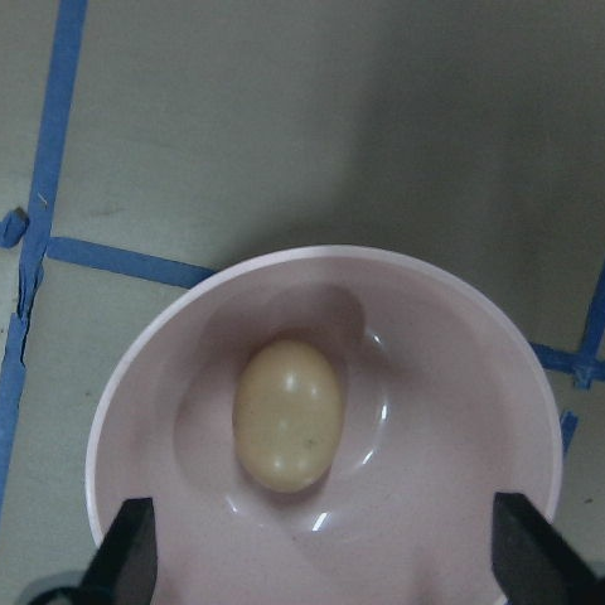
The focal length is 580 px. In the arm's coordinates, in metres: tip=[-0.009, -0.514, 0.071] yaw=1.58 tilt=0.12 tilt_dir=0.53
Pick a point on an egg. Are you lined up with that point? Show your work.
Egg: pixel (288, 412)
Going straight down, the gripper lands at: (302, 444)
Offset right in the picture: about -0.005 m
Offset up in the picture: about 0.011 m
Picture right, in the arm's axes = (cos(yaw), sin(yaw)) = (cos(1.58), sin(1.58)) = (-0.009, 1.000)
Picture up, in the arm's axes = (-sin(yaw), cos(yaw)) = (-1.000, -0.009)
Move = offset right * picture right + offset up * picture up = -0.005 * (-0.009, 1.000) + 0.011 * (-1.000, -0.009) = (-0.011, -0.005) m
Goal = tip + move = (-0.009, -0.514) + (-0.011, -0.005) = (-0.020, -0.519) m
Distance to move = sqrt((-0.011)^2 + (-0.005)^2) = 0.012 m
Lined up (within 0.02 m)? 0.012 < 0.02, so yes
